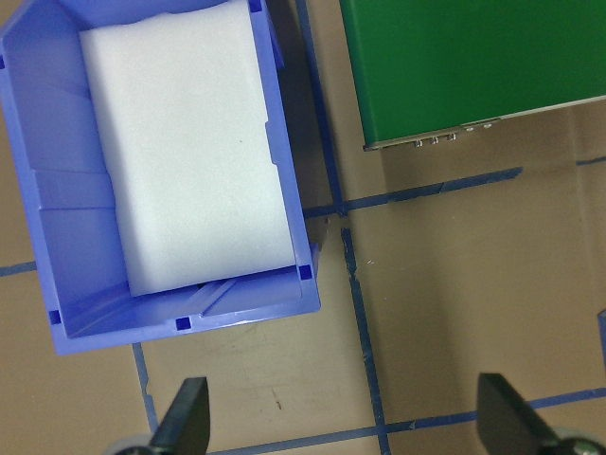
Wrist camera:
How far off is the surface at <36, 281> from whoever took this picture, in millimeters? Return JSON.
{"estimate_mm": 473}
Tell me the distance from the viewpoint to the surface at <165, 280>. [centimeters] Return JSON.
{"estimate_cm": 42.2}
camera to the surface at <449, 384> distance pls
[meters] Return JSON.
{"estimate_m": 0.453}
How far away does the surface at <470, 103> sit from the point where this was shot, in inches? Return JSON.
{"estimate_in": 14.2}
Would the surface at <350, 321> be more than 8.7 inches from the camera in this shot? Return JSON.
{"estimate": true}
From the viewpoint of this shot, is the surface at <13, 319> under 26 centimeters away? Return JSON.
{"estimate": false}
